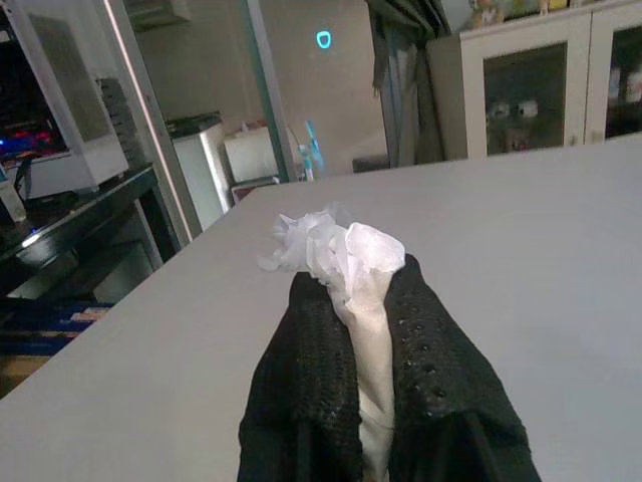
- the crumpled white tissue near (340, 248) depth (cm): 8.1
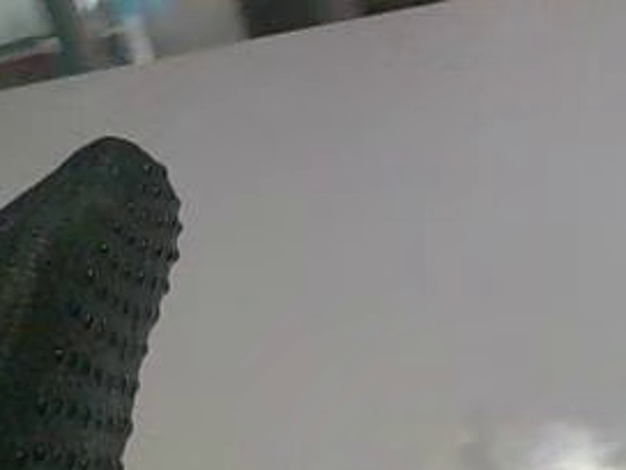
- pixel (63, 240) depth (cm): 7.8
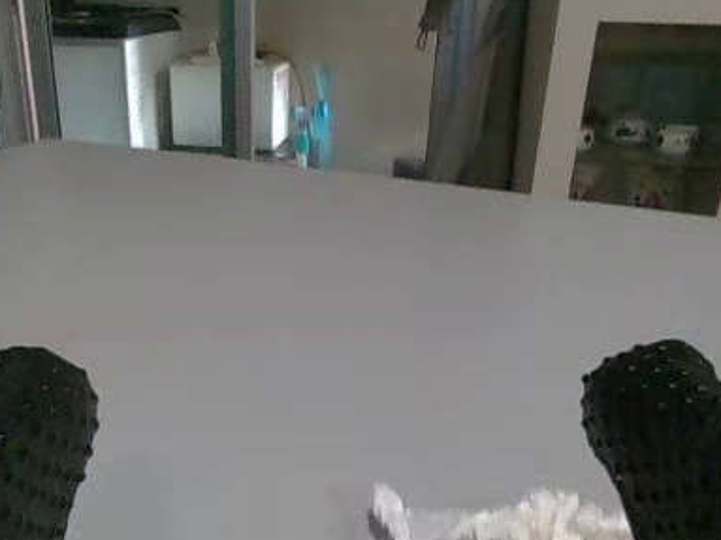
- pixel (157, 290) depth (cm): 38.3
